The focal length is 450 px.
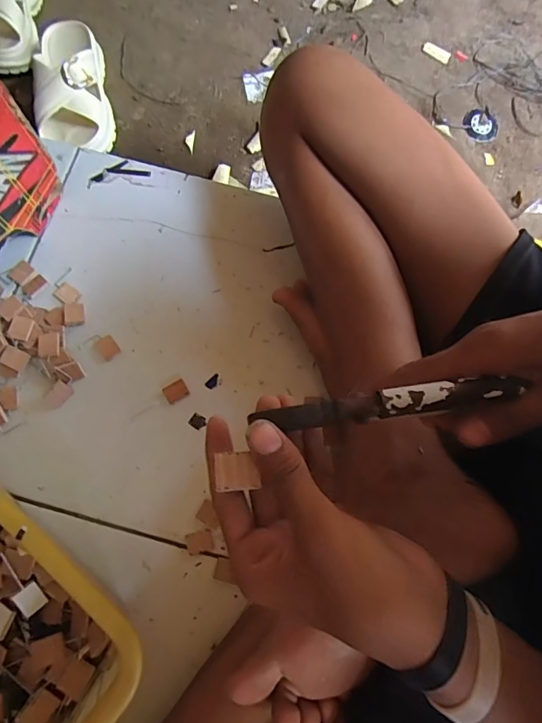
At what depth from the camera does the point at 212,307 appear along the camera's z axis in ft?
1.654

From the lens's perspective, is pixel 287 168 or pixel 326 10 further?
pixel 326 10

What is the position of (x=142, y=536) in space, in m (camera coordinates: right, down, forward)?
(-0.124, 0.169, 0.440)

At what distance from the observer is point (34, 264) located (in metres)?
0.504

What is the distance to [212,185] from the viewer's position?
21.26 inches

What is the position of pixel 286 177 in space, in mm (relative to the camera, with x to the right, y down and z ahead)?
(15, -175, 434)

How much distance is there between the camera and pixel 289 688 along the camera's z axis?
0.333 m

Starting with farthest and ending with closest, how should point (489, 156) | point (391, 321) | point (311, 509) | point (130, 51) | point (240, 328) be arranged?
point (130, 51)
point (489, 156)
point (240, 328)
point (391, 321)
point (311, 509)

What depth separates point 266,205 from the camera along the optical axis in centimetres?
53.7

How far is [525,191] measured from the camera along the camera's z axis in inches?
26.16

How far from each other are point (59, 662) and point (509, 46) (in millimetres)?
992

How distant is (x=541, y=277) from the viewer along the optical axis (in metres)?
0.380

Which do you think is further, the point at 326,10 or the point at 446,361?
the point at 326,10

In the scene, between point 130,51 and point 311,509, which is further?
point 130,51

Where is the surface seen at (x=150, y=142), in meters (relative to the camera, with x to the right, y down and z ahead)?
(-0.184, -0.333, 0.690)

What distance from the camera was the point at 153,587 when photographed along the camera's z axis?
42.7 centimetres

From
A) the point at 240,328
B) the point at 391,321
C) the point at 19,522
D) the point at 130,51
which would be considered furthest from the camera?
the point at 130,51

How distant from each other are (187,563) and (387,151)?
42.1 centimetres

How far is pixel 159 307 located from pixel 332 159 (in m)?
0.234

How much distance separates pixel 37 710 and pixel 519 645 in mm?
349

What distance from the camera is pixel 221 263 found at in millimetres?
517

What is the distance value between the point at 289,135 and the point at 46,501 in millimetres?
420

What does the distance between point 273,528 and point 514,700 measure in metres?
0.139
